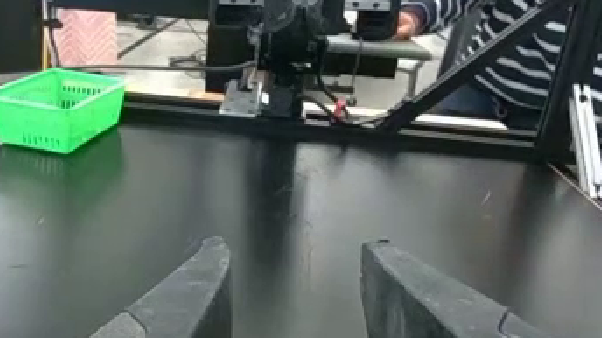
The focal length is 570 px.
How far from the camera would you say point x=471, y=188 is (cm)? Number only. 67
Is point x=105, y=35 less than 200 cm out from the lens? Nope
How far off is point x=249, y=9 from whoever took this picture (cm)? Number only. 58
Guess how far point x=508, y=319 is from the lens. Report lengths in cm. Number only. 8
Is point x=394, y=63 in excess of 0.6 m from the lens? Yep
